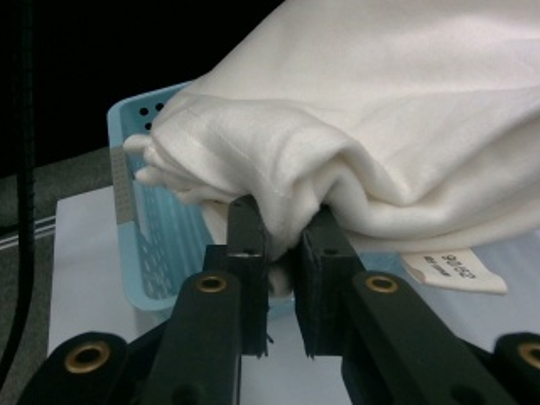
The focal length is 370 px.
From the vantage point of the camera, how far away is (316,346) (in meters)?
0.08

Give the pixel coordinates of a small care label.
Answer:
(454,272)

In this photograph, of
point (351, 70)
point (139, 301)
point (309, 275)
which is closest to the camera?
point (309, 275)

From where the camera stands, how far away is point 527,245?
28.5 cm

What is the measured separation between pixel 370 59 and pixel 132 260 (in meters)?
0.16

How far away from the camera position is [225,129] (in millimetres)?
105

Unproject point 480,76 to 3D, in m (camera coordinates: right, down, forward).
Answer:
(0.065, -0.039, 0.118)

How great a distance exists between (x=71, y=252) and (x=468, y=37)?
324 mm

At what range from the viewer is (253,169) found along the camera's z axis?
95 millimetres

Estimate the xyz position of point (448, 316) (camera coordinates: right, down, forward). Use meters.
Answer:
(0.119, 0.076, 0.253)

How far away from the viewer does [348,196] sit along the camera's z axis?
0.10m

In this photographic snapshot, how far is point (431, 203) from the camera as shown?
111 millimetres

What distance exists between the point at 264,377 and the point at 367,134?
0.592 ft

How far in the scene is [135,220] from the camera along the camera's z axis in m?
0.23

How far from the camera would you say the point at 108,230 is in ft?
1.08

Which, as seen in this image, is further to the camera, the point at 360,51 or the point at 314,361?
the point at 314,361

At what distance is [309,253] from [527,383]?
42 millimetres

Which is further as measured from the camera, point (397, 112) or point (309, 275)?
point (397, 112)
